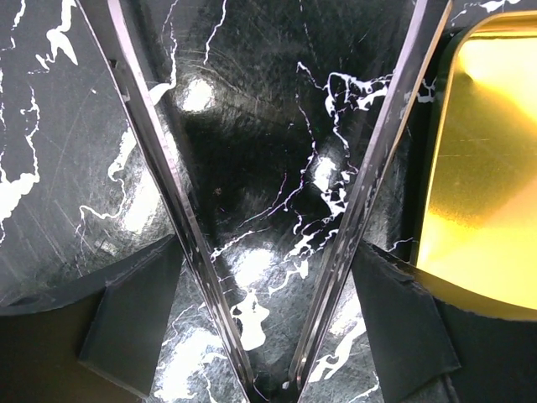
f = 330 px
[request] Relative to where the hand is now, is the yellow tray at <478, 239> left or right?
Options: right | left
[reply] right
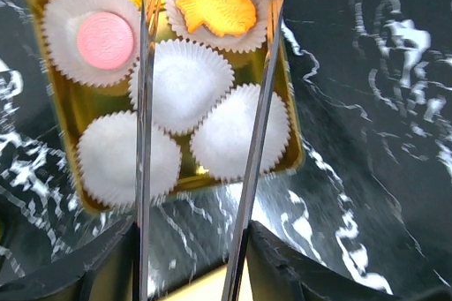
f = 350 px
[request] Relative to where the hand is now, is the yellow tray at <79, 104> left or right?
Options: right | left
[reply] left
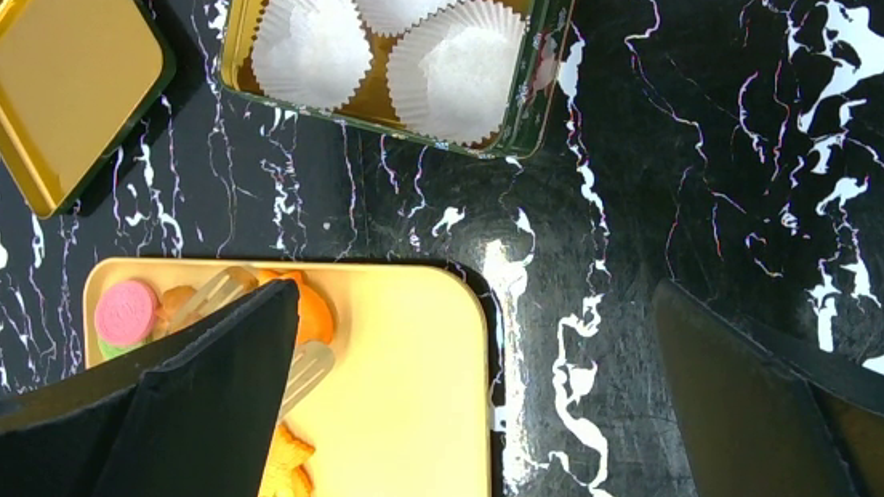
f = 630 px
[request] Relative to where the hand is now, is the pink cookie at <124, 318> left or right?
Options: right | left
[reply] left
